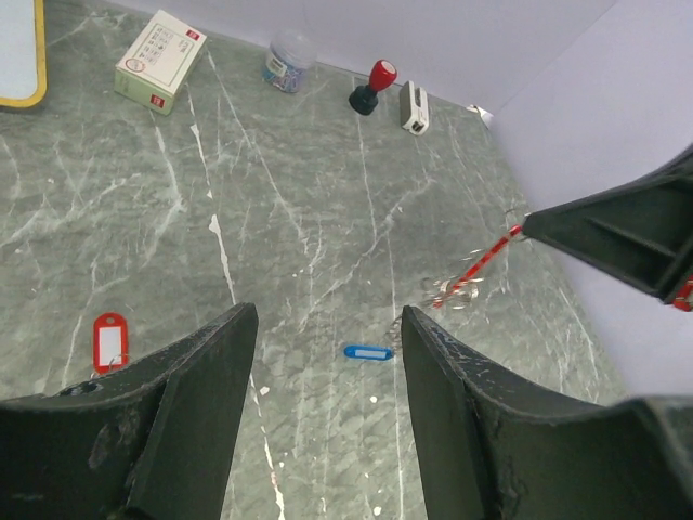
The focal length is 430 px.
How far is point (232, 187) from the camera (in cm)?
44.3
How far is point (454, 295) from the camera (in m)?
0.545
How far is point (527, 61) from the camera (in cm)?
78.7
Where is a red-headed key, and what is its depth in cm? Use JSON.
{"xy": [108, 341], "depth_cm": 31.1}
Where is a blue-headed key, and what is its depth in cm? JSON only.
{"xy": [368, 352], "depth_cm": 42.6}
